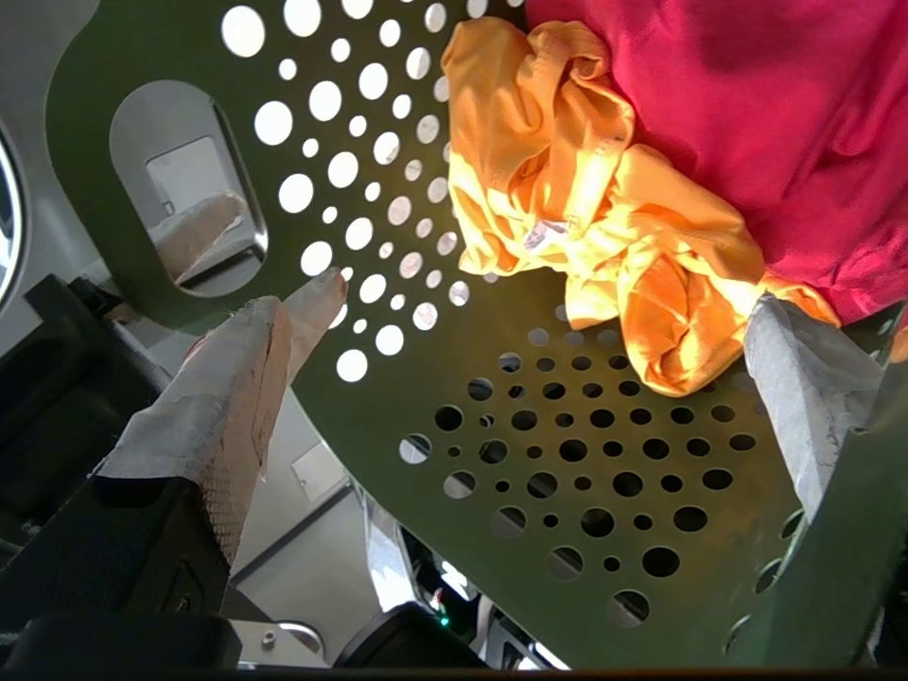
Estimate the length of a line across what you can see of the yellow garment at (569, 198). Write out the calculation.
Real size: about 24.4 cm
Endpoints: (444, 53), (720, 374)
Apparent size = sqrt((720 - 444)^2 + (374 - 53)^2) = 423 px
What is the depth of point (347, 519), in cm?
144.2
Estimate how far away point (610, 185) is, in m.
0.29
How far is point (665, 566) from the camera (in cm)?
31.6
